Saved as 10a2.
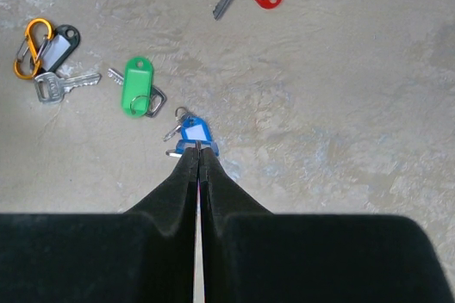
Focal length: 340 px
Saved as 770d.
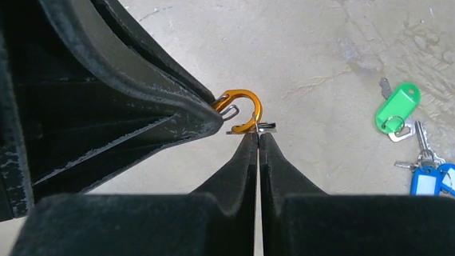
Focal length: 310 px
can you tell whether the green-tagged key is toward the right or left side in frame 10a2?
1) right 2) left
2
